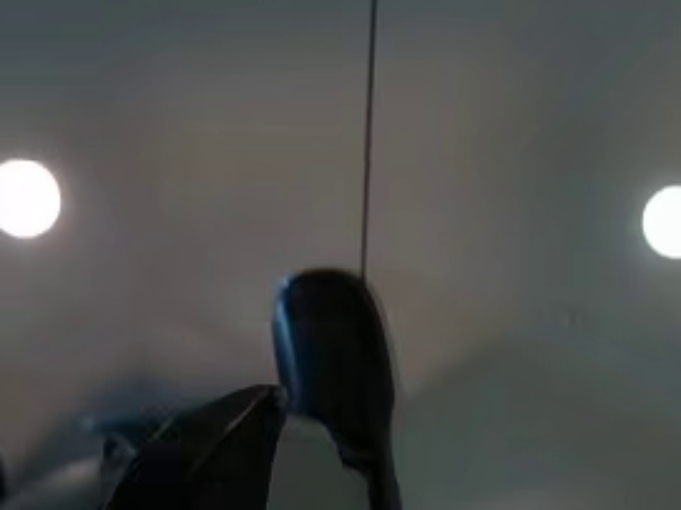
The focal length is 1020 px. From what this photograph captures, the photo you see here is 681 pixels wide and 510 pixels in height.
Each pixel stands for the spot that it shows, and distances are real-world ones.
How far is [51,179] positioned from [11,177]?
2.6 cm

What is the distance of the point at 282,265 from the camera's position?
0.676 metres

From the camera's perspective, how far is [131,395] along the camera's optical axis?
2.286ft

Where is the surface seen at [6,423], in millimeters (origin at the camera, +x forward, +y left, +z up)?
(712, 218, -112)

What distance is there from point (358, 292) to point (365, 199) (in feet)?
0.199

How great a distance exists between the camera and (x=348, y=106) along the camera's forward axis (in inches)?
26.15

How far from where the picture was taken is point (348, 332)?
64.9 cm

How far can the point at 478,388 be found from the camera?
0.661 m

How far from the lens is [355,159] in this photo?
2.182ft

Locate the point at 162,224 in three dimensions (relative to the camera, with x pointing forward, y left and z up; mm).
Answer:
(687, 113, 20)

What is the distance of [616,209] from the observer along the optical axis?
25.23 inches

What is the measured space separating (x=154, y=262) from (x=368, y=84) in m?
0.182

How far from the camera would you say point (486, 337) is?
65.8cm

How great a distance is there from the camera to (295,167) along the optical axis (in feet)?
2.202

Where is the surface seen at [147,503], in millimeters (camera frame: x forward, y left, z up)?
(88, 16, -21)
